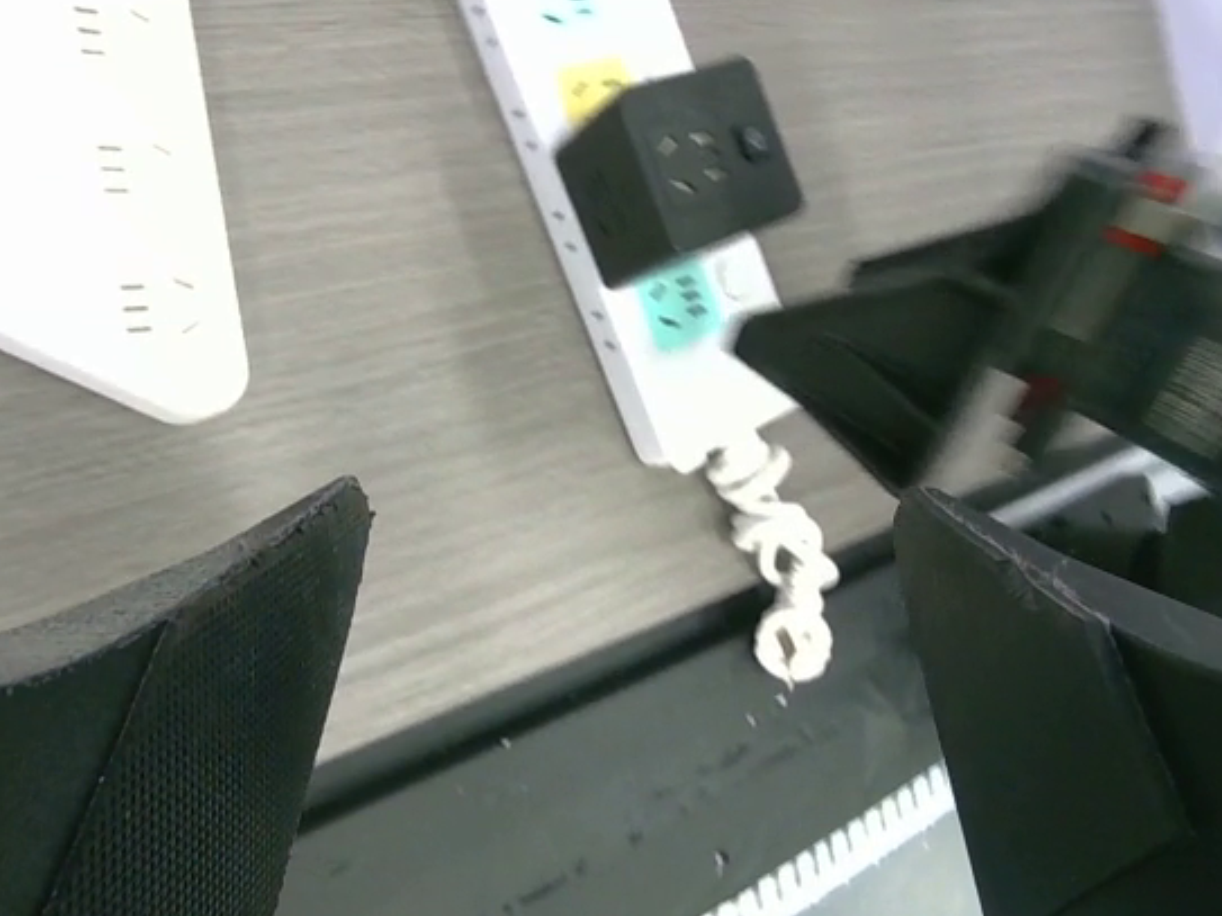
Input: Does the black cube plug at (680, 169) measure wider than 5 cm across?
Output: Yes
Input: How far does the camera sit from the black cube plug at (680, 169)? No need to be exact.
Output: 29 cm
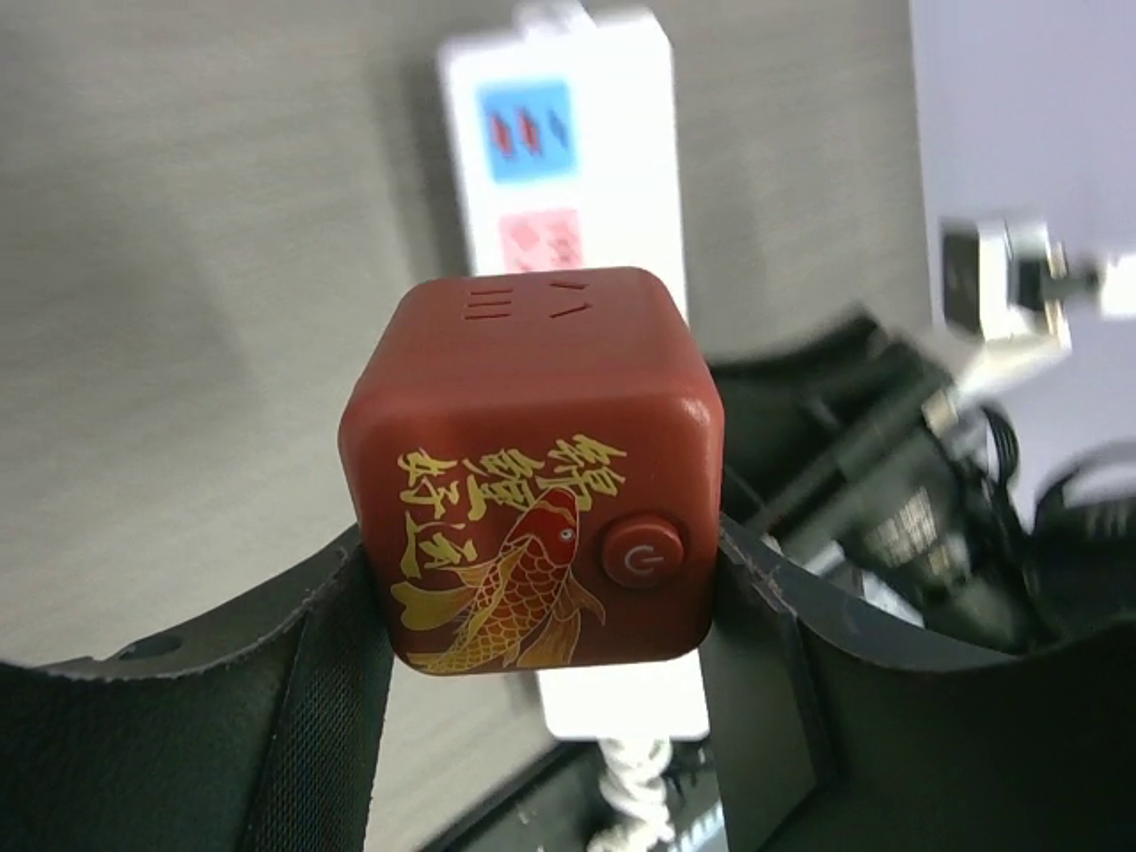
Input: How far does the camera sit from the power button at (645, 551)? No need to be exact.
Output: 10 cm
